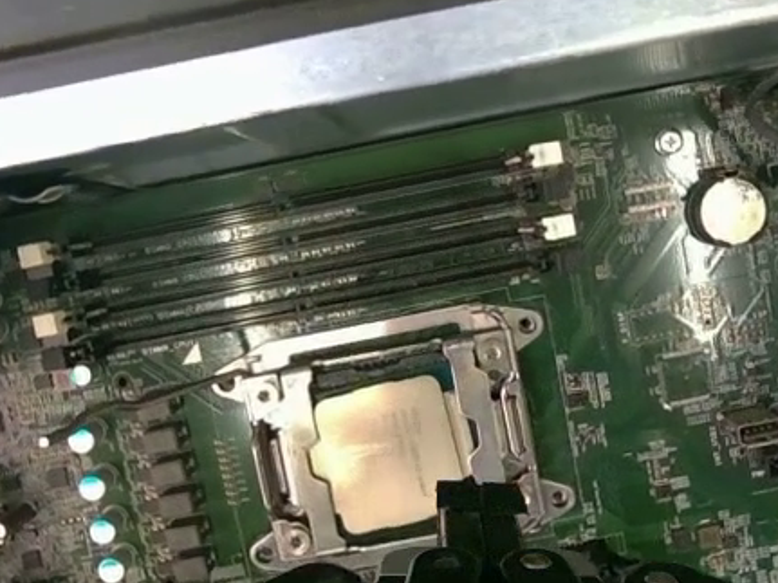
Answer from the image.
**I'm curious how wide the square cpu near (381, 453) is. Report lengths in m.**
0.045m or so.

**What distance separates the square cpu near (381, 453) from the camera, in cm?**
Looks like 21.6cm.

